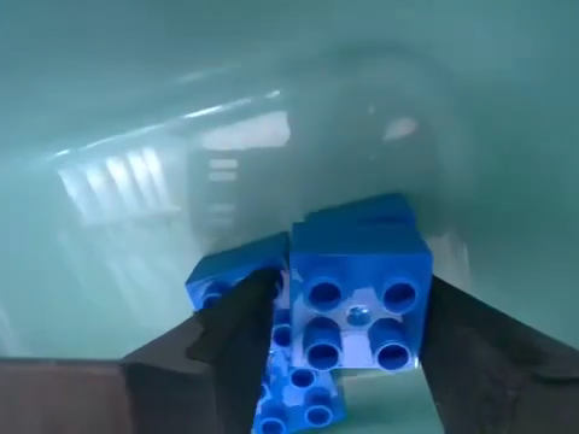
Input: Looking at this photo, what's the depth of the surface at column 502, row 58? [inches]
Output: 4.2 inches.
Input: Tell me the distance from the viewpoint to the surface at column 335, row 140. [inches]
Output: 4.6 inches.
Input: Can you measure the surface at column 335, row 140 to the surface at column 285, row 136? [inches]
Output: 0.6 inches.
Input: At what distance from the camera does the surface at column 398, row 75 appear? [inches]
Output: 4.2 inches.
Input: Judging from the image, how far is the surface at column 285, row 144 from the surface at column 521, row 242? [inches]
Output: 3.2 inches.
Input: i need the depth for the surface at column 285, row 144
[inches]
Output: 4.6 inches.
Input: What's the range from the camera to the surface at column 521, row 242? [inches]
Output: 4.8 inches.
